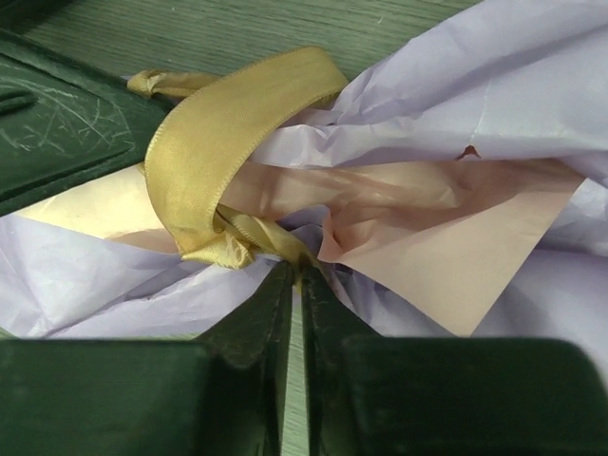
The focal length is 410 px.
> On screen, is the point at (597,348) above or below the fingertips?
Below.
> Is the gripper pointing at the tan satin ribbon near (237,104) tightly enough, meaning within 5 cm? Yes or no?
No.
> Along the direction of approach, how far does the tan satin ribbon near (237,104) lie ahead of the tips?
Roughly 2 cm.
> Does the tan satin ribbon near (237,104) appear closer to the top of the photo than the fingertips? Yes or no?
Yes.
